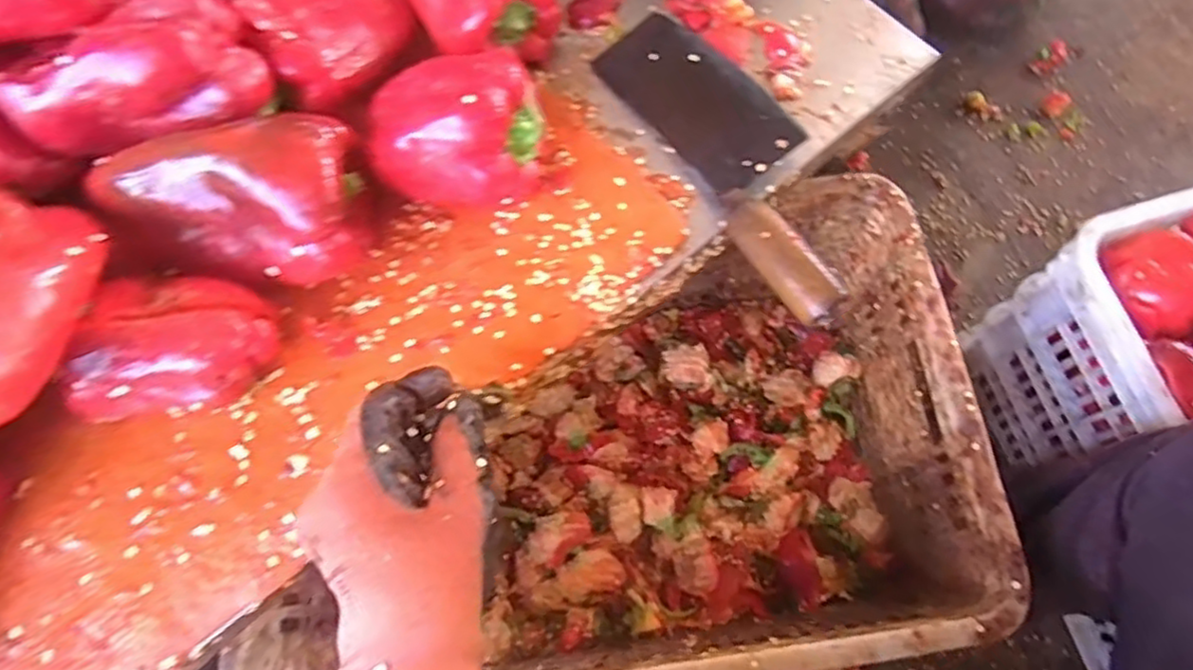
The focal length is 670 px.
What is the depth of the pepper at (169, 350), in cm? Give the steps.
Edge pixels: (58, 373), (280, 343)
Real size ≈ 11.0 cm
Size in the image = √((280 - 58)² + (373 - 343)²) = 224 px
Distance from the camera = focal length · real size / size in the image = 670 · 11.0 / 224 = 32.9 cm
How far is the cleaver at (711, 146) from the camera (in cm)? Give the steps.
Edge pixels: (628, 30), (843, 295)
Real size ≈ 20.9 cm
Size in the image = √((843 - 628)² + (295 - 30)²) = 341 px
Distance from the camera = focal length · real size / size in the image = 670 · 20.9 / 341 = 41.1 cm
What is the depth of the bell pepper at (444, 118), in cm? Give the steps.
Edge pixels: (365, 130), (546, 130)
Real size ≈ 10.3 cm
Size in the image = 546 - 365 = 181 px
Distance from the camera = focal length · real size / size in the image = 670 · 10.3 / 181 = 38.1 cm
